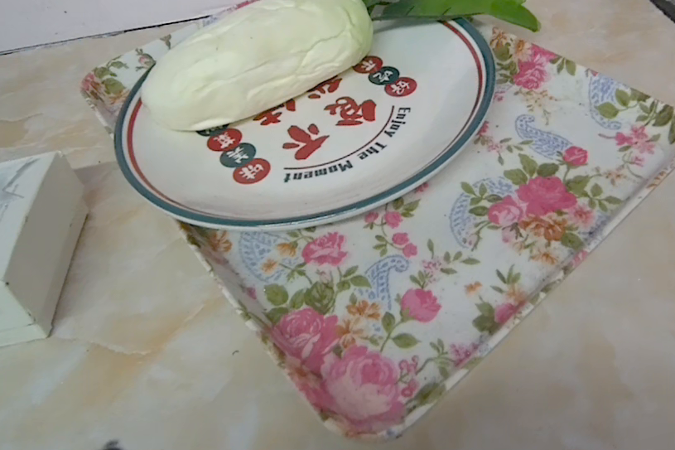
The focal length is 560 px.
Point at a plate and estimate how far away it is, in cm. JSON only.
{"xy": [410, 129], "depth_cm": 29.7}
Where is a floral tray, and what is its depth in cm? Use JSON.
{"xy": [580, 233], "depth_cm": 24.9}
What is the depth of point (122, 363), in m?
0.223
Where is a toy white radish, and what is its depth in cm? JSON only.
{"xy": [253, 67], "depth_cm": 29.5}
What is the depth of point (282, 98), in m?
0.307
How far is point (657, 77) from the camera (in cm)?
33.4
